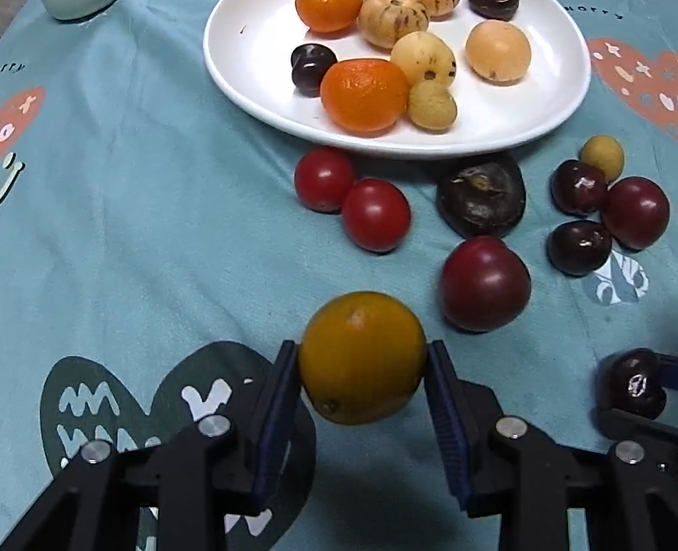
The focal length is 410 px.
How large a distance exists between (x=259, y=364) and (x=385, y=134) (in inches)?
5.18

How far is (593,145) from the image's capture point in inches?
7.43

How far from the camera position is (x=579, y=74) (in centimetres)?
19.3

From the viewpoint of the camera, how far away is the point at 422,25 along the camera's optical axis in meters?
0.213

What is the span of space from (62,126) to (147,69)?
0.076 m

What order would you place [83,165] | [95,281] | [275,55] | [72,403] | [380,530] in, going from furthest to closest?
[275,55] > [83,165] > [95,281] > [72,403] > [380,530]

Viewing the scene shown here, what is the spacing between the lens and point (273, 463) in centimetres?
8.0

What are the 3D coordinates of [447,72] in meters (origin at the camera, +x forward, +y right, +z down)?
(0.194, 0.058, -0.110)

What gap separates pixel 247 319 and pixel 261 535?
0.316 ft

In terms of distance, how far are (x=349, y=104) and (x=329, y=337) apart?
4.92 inches

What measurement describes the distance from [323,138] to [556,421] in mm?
166

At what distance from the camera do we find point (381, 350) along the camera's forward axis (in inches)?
4.10

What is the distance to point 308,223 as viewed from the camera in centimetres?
19.5

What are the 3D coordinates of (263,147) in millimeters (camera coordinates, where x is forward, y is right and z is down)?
(211, -42, -69)

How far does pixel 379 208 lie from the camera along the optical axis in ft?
0.563

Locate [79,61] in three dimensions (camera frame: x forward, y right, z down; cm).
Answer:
(25.6, -22.5, -17.5)

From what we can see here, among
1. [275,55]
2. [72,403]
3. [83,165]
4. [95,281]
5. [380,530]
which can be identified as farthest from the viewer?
[275,55]

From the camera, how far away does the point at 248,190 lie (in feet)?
0.665

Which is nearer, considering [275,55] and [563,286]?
[563,286]

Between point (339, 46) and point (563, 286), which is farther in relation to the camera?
point (339, 46)

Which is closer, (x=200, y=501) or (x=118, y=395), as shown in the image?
(x=200, y=501)

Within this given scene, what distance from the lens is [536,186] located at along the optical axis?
200mm

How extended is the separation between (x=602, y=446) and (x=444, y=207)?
140mm
